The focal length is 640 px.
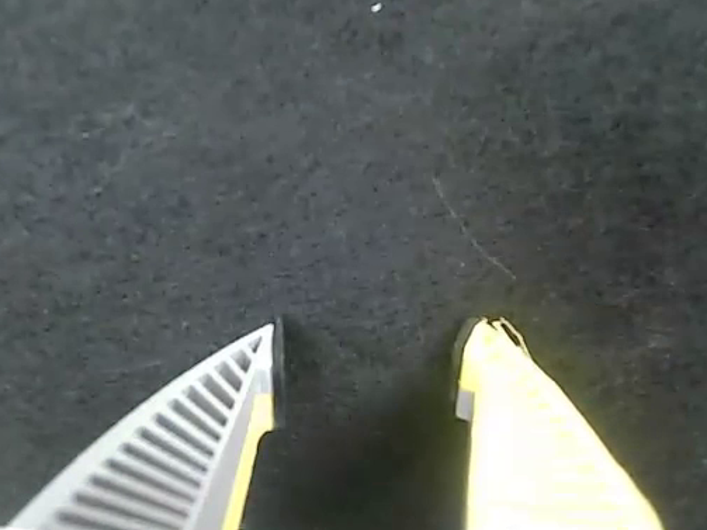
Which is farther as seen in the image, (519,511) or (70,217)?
(70,217)

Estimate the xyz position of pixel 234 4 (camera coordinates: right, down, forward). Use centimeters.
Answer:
(-2.3, -5.0, 12.2)

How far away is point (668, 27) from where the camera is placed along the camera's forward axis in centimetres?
12.4

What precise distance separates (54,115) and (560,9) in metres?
0.100

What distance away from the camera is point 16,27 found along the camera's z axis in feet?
0.404

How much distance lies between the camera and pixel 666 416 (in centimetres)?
14.6

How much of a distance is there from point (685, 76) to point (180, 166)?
100 mm

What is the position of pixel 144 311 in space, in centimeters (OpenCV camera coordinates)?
(-4.6, 1.0, 13.9)

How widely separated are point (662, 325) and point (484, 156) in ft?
0.172

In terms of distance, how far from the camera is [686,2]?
122mm

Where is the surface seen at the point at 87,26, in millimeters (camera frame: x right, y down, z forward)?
(-53, -47, 123)

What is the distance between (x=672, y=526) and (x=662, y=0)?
0.381 feet

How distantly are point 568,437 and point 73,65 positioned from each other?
0.113 meters

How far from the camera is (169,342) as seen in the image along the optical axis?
0.464 feet

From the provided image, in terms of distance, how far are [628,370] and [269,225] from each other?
83mm

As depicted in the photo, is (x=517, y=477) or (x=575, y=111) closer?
(x=517, y=477)

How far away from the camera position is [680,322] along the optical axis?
0.138 metres

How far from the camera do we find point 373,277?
13.6cm

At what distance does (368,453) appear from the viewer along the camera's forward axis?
0.151 metres

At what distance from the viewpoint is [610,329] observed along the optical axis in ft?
0.457

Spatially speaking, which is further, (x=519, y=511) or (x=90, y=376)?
(x=90, y=376)
